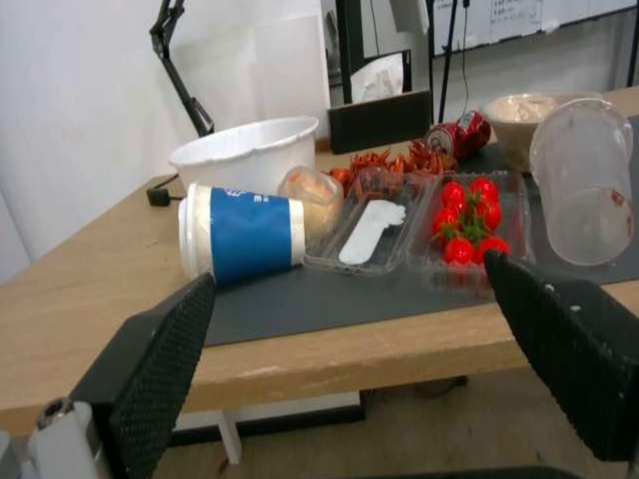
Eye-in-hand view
- Of the spot at pixel 611,397 and the spot at pixel 473,178, is the latter farther from the camera?
- yes
- Let me check the distance from the spot at pixel 222,223 to the spot at pixel 336,342. Reply in plain English.
- I get 14.0 cm.
- Distance, the spot at pixel 41,360 to the spot at pixel 611,397? Reply in plain English.
- Estimated: 38.8 cm.
